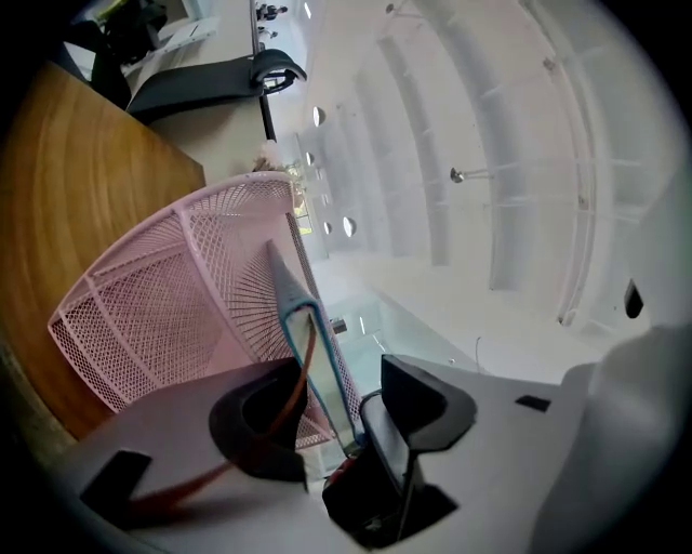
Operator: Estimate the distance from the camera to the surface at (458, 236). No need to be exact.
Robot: 2.5 m
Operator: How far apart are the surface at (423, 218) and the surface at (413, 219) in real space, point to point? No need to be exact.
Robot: 0.3 m
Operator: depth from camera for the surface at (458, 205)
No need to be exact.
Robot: 2.3 m
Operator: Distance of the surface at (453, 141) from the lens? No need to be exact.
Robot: 1.9 m
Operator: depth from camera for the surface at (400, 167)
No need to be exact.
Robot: 3.2 m
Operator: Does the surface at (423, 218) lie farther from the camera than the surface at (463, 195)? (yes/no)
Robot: Yes
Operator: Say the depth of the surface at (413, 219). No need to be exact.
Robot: 3.4 m
